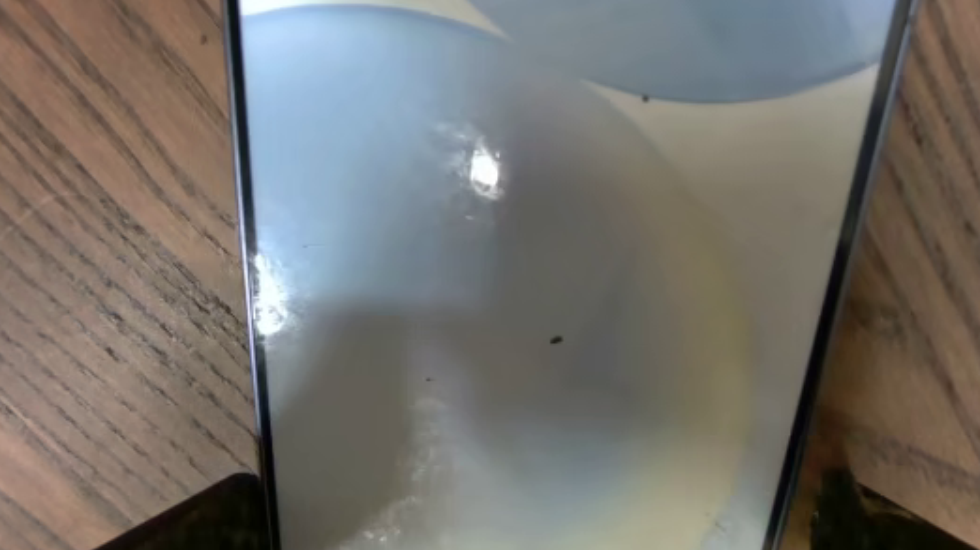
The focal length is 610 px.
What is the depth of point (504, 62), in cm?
7.6
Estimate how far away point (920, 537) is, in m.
0.073
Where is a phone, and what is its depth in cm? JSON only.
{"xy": [556, 136], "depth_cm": 7.9}
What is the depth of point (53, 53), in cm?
8.3
